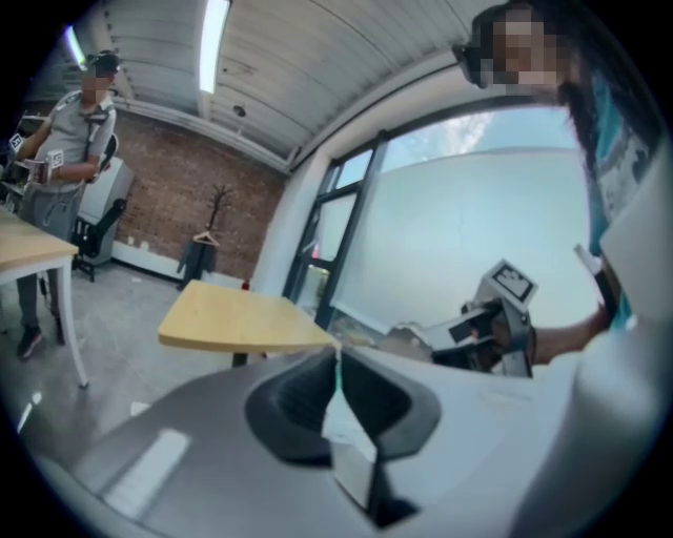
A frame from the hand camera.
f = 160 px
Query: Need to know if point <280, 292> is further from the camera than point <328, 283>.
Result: Yes.
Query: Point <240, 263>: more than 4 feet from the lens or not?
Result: Yes.
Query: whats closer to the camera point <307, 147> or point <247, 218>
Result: point <307, 147>
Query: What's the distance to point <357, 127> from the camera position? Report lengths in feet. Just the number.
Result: 4.7
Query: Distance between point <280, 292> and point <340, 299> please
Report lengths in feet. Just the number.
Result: 3.5
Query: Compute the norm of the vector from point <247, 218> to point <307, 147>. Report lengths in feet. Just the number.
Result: 5.3
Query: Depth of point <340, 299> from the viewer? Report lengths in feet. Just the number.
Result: 4.3
